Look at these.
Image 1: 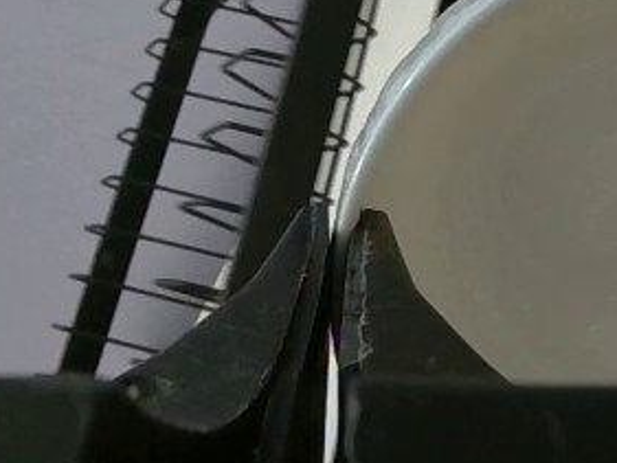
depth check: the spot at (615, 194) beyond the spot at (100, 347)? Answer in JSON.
{"value": false}
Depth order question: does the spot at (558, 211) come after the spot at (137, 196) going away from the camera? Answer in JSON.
{"value": false}
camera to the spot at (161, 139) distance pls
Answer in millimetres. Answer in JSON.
{"value_mm": 425}
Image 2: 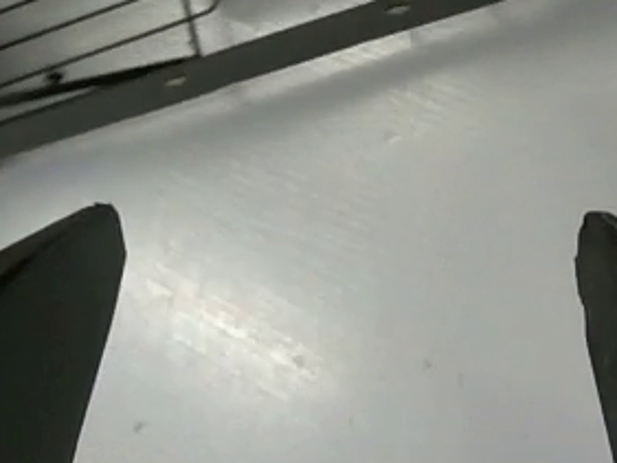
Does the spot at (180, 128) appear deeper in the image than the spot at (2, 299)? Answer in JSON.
{"value": true}
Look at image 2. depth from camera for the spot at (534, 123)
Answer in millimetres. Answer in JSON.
{"value_mm": 365}
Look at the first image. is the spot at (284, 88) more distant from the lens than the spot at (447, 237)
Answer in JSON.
{"value": true}
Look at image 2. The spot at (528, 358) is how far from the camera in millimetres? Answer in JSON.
{"value_mm": 367}
